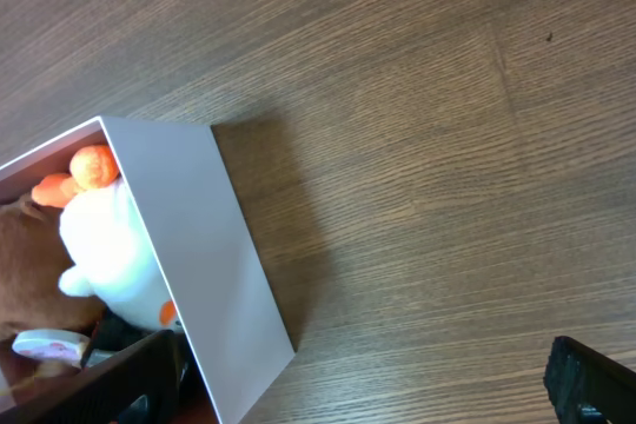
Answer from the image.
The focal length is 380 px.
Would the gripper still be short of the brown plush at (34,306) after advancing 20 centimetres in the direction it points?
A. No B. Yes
A
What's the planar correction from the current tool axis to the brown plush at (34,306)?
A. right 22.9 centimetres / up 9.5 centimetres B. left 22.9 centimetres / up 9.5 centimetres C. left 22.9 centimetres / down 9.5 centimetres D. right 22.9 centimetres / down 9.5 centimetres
C
